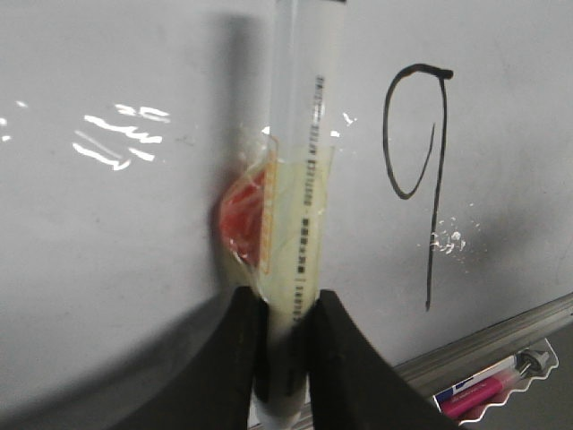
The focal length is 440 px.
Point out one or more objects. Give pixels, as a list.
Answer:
- clear packet (489,391)

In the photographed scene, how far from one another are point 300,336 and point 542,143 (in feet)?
0.602

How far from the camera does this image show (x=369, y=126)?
155 millimetres

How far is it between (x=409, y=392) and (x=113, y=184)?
82 mm

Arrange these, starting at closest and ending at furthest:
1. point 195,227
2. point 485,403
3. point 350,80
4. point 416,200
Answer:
point 195,227
point 350,80
point 416,200
point 485,403

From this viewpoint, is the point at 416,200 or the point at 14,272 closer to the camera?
the point at 14,272

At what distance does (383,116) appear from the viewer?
0.157 metres

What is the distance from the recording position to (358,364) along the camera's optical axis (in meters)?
0.080

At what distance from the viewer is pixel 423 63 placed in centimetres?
16.3

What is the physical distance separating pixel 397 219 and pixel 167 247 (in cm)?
9.3

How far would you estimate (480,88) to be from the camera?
7.31 inches

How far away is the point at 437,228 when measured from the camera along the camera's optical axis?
191 mm

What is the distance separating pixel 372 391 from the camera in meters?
0.072

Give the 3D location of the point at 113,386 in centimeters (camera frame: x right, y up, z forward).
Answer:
(-4.7, -5.2, 12.2)

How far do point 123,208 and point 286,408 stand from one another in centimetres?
6.4

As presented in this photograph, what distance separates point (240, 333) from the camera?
88 mm

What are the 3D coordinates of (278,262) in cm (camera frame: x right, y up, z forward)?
(-0.2, -1.5, 10.4)
